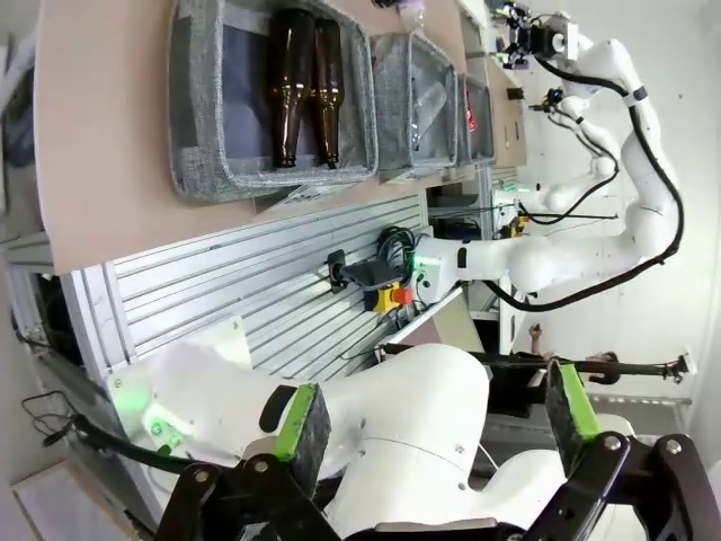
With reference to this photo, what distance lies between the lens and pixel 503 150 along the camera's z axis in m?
2.038

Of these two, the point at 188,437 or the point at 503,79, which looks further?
the point at 503,79

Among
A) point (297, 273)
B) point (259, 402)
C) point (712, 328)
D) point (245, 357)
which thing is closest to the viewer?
point (259, 402)

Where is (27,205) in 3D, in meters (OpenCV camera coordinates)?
(-0.807, -0.172, 0.746)

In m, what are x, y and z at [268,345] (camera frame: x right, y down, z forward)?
(-0.158, 0.119, 0.687)

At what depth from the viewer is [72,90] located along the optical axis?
253 millimetres

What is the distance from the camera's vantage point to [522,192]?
210.0 cm

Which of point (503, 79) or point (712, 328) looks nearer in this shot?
point (503, 79)

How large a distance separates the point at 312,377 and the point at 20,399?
1011 millimetres

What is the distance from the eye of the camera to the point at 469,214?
85.42 inches

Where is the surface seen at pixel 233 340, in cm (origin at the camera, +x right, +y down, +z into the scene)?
(-19.7, 10.0, 61.0)

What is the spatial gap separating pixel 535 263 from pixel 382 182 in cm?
47.4

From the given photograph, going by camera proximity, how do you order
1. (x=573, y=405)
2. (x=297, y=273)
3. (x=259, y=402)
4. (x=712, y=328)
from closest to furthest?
(x=573, y=405) → (x=259, y=402) → (x=297, y=273) → (x=712, y=328)

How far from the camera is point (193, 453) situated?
17.55 inches

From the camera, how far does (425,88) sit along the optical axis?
2.616 feet

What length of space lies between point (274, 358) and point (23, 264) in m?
0.630

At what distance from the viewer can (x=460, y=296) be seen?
1.373 m

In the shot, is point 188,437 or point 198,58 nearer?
point 198,58

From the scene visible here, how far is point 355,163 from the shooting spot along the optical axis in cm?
56.0

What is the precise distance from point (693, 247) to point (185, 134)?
339.8 cm

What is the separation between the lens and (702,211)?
227.1 centimetres

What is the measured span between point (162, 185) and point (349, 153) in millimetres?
289

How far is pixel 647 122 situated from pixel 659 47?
2.578m
